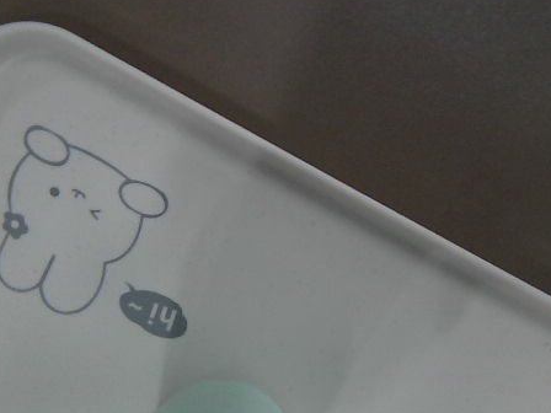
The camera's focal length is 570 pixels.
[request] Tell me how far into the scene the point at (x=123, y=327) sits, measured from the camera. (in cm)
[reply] 22.2 centimeters.
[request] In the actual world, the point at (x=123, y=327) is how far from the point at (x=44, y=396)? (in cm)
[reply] 4.5 centimeters.
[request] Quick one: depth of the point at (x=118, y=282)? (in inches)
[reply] 8.6 inches.
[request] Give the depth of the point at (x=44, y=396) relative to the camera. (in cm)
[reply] 22.7 centimeters.
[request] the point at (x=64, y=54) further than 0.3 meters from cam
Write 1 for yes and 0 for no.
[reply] 0
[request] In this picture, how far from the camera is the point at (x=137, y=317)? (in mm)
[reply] 221 millimeters.
